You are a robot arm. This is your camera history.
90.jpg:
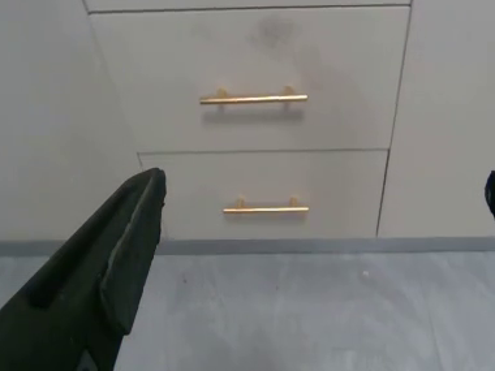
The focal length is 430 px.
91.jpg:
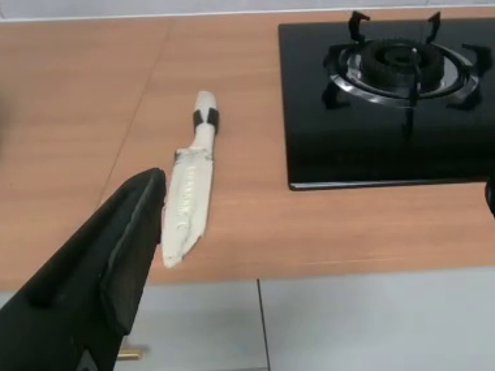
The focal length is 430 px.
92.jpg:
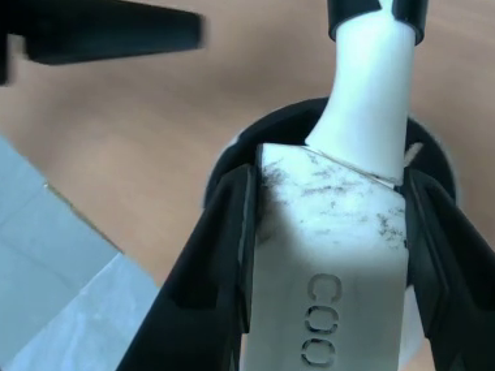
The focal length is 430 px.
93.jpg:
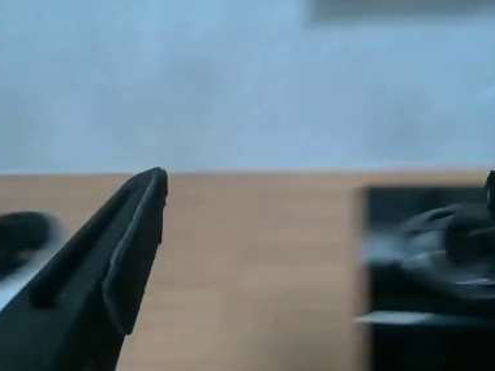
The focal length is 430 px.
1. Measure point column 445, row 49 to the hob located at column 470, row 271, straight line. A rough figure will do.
37 centimeters.
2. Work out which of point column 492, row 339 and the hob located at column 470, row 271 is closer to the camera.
Point column 492, row 339.
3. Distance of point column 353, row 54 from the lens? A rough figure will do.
72 centimeters.
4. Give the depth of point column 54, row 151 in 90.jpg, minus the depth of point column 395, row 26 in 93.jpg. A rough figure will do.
12 centimeters.
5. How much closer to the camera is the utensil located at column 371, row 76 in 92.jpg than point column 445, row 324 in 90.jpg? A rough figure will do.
70 centimeters.
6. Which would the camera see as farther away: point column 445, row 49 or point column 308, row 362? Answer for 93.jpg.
Point column 445, row 49.
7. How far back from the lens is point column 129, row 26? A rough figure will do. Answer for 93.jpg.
78 centimeters.
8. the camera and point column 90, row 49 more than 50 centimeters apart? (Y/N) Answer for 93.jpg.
Y.
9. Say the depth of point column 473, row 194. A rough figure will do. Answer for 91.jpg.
38 centimeters.
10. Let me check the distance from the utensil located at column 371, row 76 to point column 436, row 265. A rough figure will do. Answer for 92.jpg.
5 centimeters.
